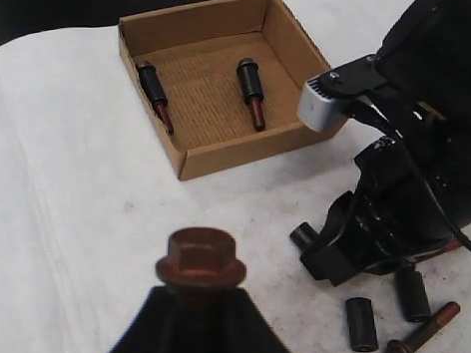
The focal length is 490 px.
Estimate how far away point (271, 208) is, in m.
0.391
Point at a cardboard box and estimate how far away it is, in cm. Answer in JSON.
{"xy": [195, 43], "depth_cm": 47.9}
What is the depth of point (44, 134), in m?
0.400
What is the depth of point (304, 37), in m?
0.449
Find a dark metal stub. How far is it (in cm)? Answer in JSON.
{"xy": [363, 341], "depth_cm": 32.7}
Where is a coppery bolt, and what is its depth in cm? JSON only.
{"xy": [202, 259], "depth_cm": 10.5}
